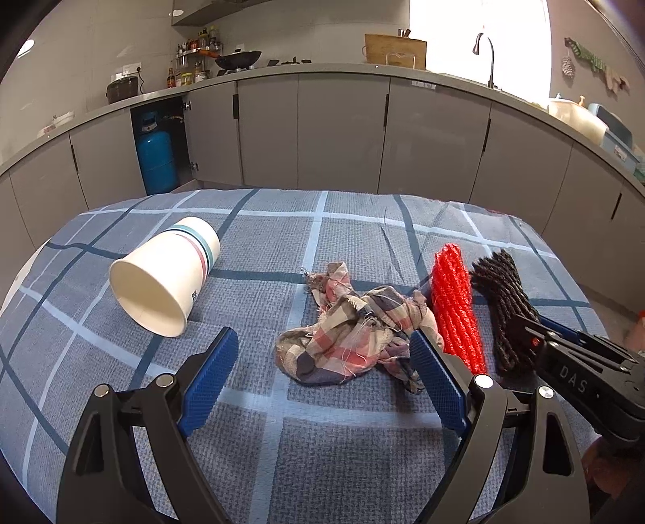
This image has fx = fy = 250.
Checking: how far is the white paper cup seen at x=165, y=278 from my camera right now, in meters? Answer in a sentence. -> From where the picture was taken, the white paper cup seen at x=165, y=278 is about 0.130 m away.
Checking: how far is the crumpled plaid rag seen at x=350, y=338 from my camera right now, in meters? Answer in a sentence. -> From where the picture was taken, the crumpled plaid rag seen at x=350, y=338 is about 0.136 m away.
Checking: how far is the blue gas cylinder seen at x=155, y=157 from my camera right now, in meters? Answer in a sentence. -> From where the picture was taken, the blue gas cylinder seen at x=155, y=157 is about 1.221 m away.
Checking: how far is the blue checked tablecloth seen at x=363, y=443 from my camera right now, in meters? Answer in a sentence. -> From where the picture was taken, the blue checked tablecloth seen at x=363, y=443 is about 0.109 m away.
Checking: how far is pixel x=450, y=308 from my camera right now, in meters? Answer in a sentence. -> From where the picture was taken, pixel x=450, y=308 is about 0.151 m away.
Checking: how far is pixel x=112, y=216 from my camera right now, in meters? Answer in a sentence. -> From where the picture was taken, pixel x=112, y=216 is about 0.294 m away.
